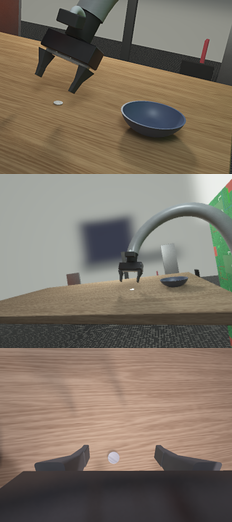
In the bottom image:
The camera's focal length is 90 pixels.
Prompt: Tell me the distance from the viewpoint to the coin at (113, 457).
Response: About 0.151 metres from the camera.

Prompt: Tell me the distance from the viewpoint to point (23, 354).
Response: About 0.165 metres from the camera.

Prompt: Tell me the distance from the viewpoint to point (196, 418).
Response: About 0.189 metres from the camera.

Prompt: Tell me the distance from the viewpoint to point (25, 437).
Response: About 0.141 metres from the camera.

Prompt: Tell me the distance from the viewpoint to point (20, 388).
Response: About 0.154 metres from the camera.

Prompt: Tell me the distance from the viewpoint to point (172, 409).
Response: About 0.185 metres from the camera.

